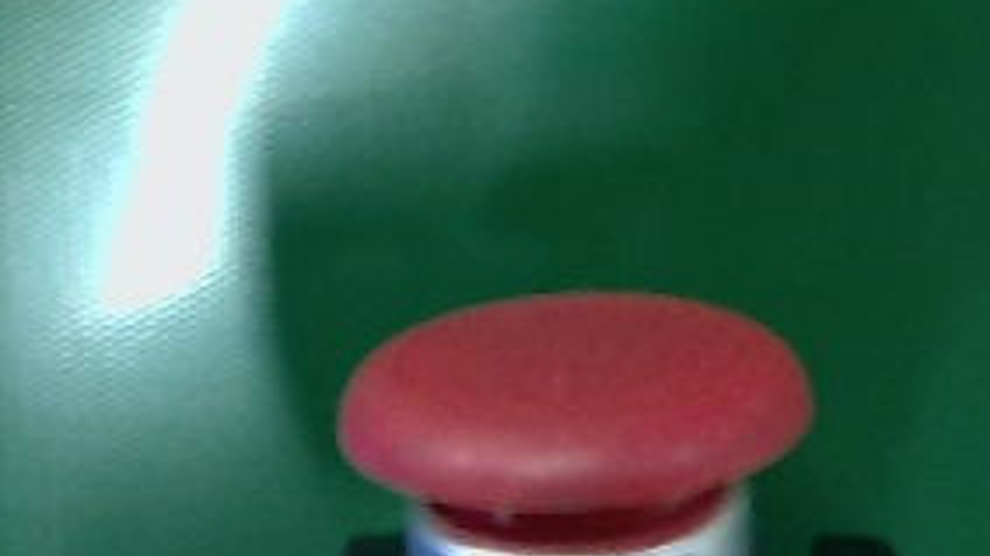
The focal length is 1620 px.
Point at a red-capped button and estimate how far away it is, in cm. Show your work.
Position in the image: (561, 407)
Opposite edges: (344, 409), (809, 409)
Apparent span = 809 - 344 = 465 px
Real span ≈ 4.4 cm
Distance = focal length × real span / apparent span = 1620 × 4.4 / 465 = 15.3 cm
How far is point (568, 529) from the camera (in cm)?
14.0
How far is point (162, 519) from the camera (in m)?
0.183
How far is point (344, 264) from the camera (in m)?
0.179
